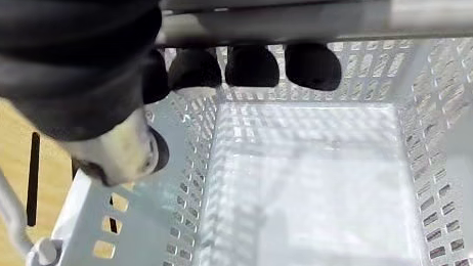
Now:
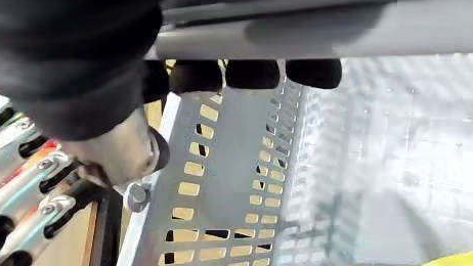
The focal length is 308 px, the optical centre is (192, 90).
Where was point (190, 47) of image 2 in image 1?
moved
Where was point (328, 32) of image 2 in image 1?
moved
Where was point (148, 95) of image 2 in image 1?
on the gripper
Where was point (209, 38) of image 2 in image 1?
moved
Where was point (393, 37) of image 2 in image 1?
moved
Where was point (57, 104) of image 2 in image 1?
on the gripper
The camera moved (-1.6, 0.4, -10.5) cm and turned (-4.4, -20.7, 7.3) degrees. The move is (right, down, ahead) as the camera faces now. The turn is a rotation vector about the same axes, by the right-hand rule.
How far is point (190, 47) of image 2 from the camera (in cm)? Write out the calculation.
Match in image 1: it moved, so can't triangulate
Depth by eye ≈ 9.6 cm
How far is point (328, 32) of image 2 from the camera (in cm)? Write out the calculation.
Match in image 1: it moved, so can't triangulate
Depth by eye ≈ 7.3 cm
